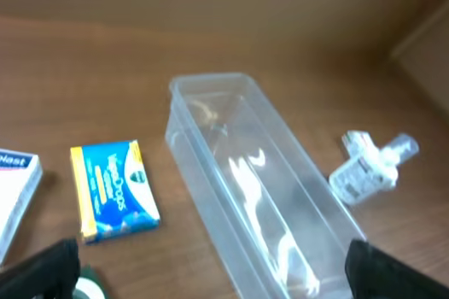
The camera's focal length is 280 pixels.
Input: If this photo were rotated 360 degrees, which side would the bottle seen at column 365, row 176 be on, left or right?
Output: right
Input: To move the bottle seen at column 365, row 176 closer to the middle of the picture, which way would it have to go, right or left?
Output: left
